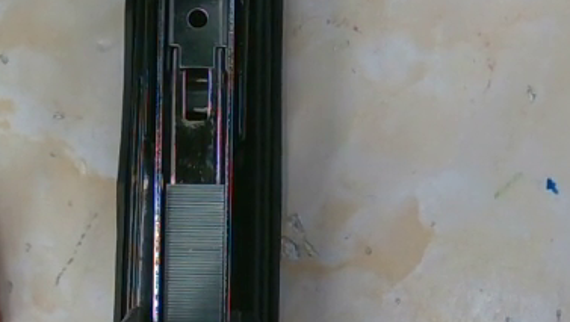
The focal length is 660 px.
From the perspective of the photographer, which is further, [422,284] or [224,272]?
[422,284]

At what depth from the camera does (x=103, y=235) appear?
165 mm

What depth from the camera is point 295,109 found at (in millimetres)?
164

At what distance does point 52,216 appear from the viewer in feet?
0.545

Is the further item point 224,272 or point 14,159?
point 14,159

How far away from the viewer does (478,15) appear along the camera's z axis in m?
0.163

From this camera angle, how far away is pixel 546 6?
0.531 ft

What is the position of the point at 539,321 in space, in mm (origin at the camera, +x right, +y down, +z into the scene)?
(59, 38, 156)

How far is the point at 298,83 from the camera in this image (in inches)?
6.47

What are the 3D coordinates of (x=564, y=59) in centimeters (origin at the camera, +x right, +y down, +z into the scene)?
(6.4, -2.3, 16.1)

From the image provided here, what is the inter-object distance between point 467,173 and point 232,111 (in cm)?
6.1

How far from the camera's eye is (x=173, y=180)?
13.0 centimetres

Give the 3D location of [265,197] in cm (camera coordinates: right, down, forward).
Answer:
(-0.4, 0.8, 14.1)

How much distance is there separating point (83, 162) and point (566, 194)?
0.385ft

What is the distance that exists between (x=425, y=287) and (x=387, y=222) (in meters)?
0.018

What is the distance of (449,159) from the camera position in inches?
6.32

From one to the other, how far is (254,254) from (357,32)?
0.062 m

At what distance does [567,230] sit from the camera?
15.7 cm

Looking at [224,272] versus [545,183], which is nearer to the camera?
[224,272]

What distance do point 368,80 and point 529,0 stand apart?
0.041 metres

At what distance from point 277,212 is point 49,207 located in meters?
0.064
